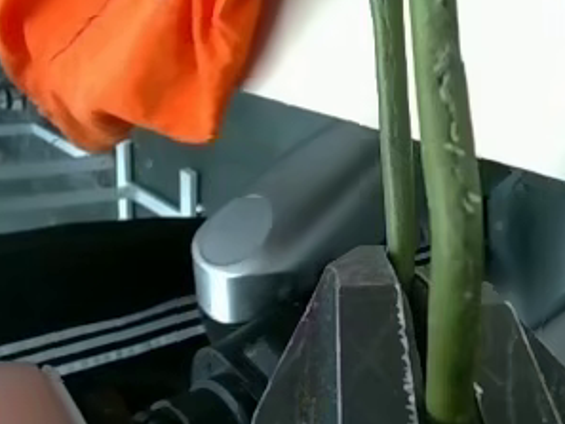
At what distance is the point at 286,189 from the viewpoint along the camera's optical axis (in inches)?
19.03

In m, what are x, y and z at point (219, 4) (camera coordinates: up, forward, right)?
(0.051, 0.189, -0.015)

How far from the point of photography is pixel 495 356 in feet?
0.222

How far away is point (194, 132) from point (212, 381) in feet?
0.586

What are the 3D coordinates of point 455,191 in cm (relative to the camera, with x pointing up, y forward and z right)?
(0.2, 6.1, 1.4)

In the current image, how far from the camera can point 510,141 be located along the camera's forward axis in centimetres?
13.7

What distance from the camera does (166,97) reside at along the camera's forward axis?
0.770 ft

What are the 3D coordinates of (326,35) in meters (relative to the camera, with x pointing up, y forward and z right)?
(0.041, 0.173, 0.011)

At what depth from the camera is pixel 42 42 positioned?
0.327 metres

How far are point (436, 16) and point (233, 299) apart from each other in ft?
1.356

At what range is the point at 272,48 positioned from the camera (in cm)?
19.3

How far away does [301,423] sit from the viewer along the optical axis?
63mm

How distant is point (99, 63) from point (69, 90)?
0.048 meters

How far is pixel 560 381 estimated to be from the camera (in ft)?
0.217

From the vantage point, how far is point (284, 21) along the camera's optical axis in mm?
187
